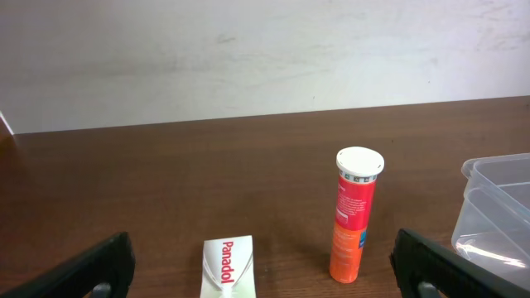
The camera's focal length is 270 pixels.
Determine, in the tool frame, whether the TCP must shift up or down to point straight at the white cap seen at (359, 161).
In the end effector's frame, the vertical direction toward the white cap seen at (359, 161) is down.

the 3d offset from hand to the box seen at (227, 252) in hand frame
About 3.7 centimetres left, 13.3 centimetres down and 12.0 centimetres forward.

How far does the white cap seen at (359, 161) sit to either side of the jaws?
7.1 centimetres right, more or less.

